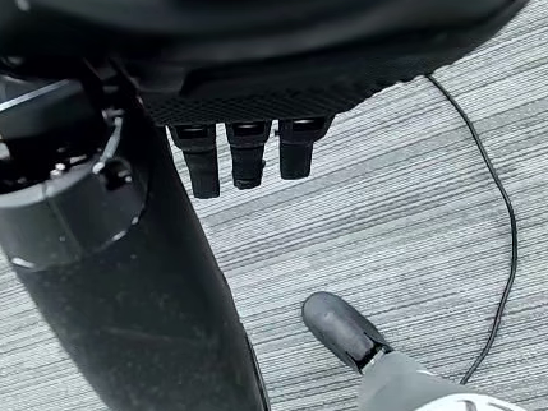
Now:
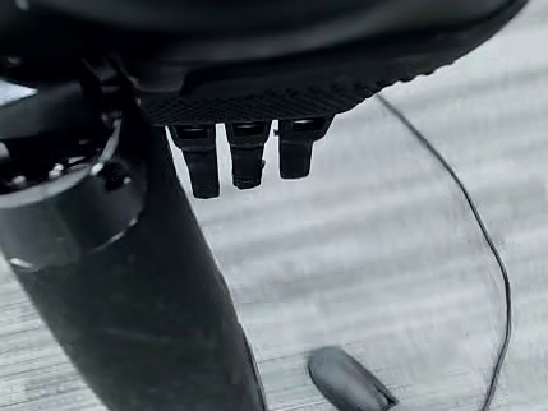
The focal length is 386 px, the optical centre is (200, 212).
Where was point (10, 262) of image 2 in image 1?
on the gripper
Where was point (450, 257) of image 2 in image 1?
[448, 194]
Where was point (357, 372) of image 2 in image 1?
[348, 318]
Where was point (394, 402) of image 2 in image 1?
[384, 346]
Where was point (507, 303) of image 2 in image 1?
[515, 237]
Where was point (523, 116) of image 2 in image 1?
[538, 20]
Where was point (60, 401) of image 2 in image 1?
hidden
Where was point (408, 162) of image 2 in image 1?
[399, 97]
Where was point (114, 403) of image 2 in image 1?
on the gripper
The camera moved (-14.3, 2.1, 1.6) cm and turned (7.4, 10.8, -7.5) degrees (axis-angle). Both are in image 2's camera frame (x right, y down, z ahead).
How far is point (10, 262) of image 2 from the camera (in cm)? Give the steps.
Same point in image 1: it moves with the camera, so can't triangulate
Depth by eye ≈ 5.6 cm
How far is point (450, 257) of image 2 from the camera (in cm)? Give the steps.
Same point in image 1: (448, 194)
Lens distortion: small
Corrected for the turn = (448, 194) rotated by (-7.4, -10.8, 7.5) degrees = (354, 269)
Parallax in x = 354 - 450 = -96 px
Pixels from centre = 354 - 200 = 154 px
Depth = (focal length × move right - pixels from centre × move ahead) / parallax = (386 × (-14.3) - 154 × 1.6) / (-96) = (-5519.8 - 246.4) / (-96) = -5766.2 / (-96) = 60.1 cm
